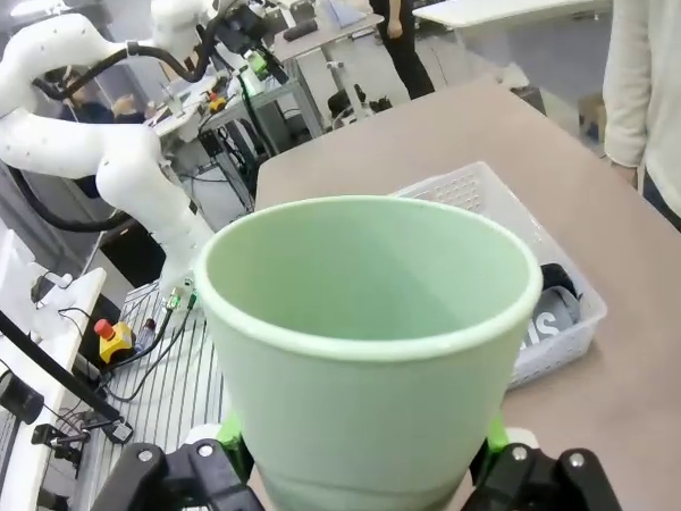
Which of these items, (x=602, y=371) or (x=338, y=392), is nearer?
(x=338, y=392)

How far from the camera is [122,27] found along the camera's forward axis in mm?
4376

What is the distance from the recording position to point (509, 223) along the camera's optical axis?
0.480 m

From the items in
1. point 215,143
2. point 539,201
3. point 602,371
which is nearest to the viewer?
point 602,371

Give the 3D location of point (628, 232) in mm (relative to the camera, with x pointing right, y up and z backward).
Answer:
(357, 31, -424)

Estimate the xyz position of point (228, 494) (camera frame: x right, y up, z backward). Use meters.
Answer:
(-0.026, -0.054, -0.081)

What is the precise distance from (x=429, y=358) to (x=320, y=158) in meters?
0.836

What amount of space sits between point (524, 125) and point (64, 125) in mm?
852

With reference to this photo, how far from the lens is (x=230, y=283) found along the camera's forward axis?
102 millimetres

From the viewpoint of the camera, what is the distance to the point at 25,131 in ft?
1.883

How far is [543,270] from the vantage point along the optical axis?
1.062ft

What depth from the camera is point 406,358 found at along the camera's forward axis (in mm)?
60

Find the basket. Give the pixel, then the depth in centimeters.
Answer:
(467, 190), 52.9 centimeters

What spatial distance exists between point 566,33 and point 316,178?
168.9 cm

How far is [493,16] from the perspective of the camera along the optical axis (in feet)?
4.296

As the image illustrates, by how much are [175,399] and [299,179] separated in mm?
500

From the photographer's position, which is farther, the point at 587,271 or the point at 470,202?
the point at 470,202

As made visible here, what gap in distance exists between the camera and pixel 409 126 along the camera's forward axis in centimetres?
82.2

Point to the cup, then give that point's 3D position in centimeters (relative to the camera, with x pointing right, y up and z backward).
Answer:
(367, 359), at (0.4, -1.6, -6.0)
